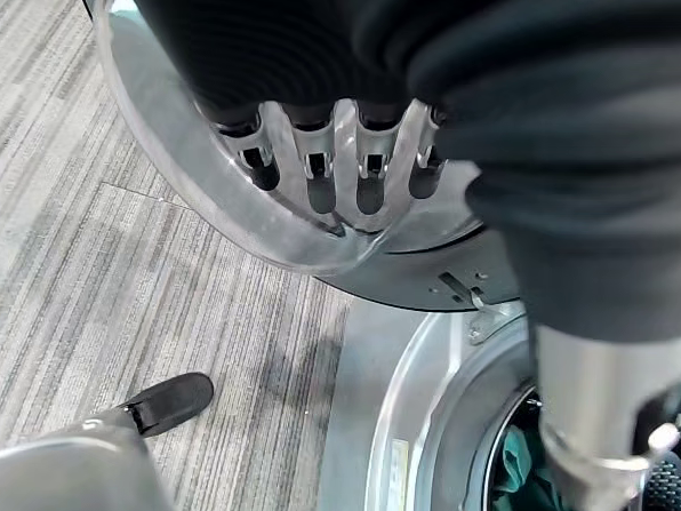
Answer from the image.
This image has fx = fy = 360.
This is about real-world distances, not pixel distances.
Prompt: Measure how far the spot at pixel (121, 362) and the spot at pixel (251, 242) are from each other. Reply in plain English.
Response: A string stretched from the spot at pixel (121, 362) to the spot at pixel (251, 242) would measure 0.368m.

Prompt: I want to know how far the spot at pixel (440, 455) is from the camera. Reply in plain English.
Response: The picture puts the spot at pixel (440, 455) at a depth of 0.342m.

Prompt: What's the depth of the spot at pixel (254, 295) in this frame? Reply in plain English.
Response: In this image, the depth of the spot at pixel (254, 295) is roughly 0.614m.

Prompt: Which is the far one, the spot at pixel (39, 210) or the spot at pixel (648, 396)? Reply in plain English.
Response: In terms of distance to the camera, between the spot at pixel (39, 210) and the spot at pixel (648, 396) the larger belongs to the spot at pixel (39, 210).

Prompt: Camera-to-spot at pixel (121, 362) range? Reply in plain English.
Response: The depth of the spot at pixel (121, 362) is 0.511m.

Prompt: Depth order question: does the spot at pixel (251, 242) come after the spot at pixel (606, 489) going away from the camera?
Response: Yes.

Prompt: Between the spot at pixel (648, 396) and the spot at pixel (606, 489), what's the distance? Reply in plain English.
Response: The estimated distance from the spot at pixel (606, 489) to the spot at pixel (648, 396) is 0.033m.

